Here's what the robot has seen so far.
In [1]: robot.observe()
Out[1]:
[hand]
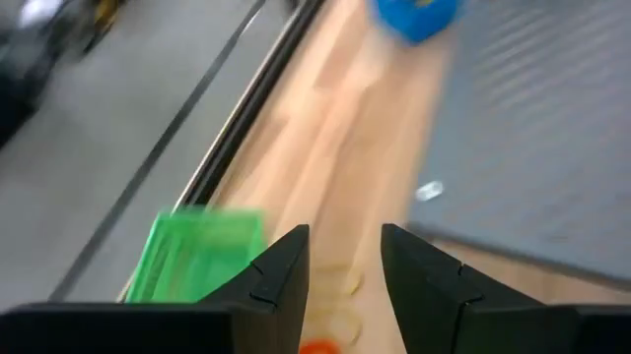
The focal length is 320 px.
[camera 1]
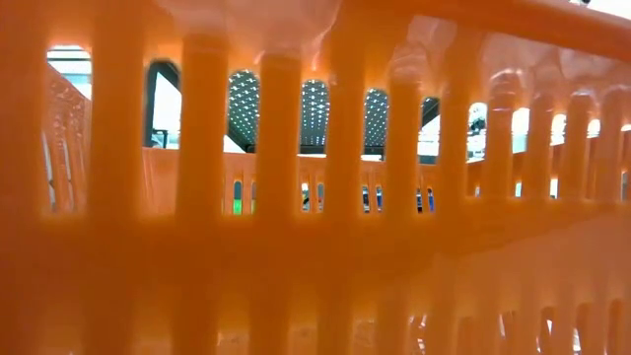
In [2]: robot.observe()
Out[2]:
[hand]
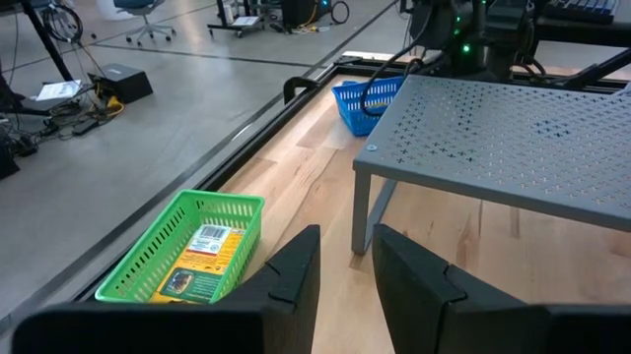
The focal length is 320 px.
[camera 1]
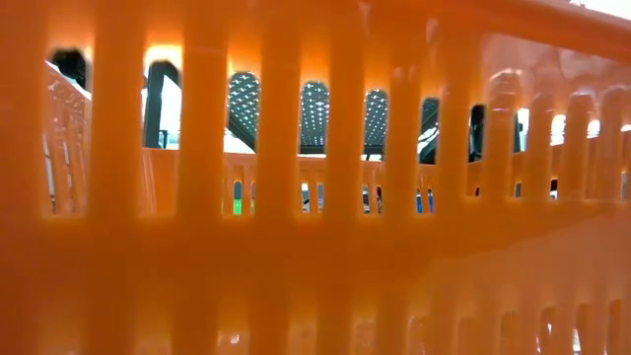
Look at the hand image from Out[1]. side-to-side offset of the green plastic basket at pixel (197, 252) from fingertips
left 13.9 cm
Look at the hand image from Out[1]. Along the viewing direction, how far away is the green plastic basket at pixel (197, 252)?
33.9 cm
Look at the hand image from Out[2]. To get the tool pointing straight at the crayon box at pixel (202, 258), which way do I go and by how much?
left 13.7 cm, down 14.4 cm
